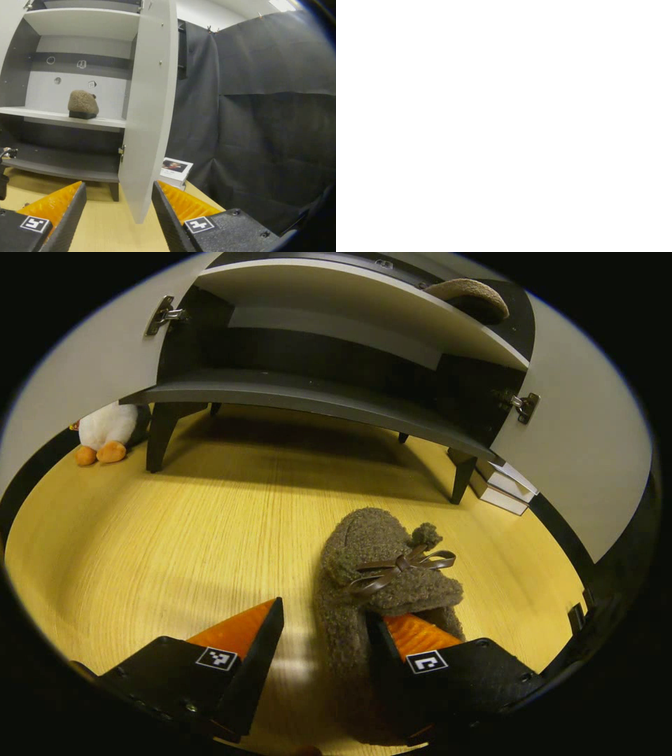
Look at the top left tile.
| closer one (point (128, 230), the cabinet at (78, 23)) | point (128, 230) |
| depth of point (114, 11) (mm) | 388 |
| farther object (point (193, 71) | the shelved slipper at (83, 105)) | point (193, 71) |
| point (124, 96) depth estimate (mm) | 671 |
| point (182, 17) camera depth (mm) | 1083 |
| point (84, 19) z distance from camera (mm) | 402 |
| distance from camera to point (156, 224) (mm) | 380 |
